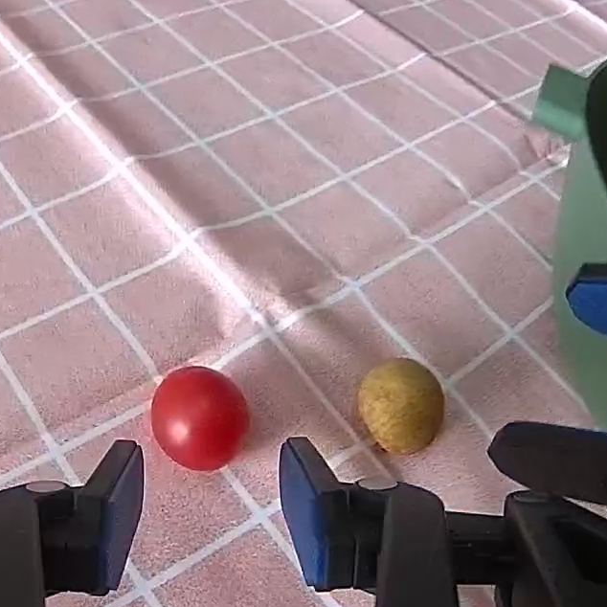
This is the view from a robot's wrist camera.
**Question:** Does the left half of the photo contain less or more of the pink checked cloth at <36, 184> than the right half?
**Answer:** more

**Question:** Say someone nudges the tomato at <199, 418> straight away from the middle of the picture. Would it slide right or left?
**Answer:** left

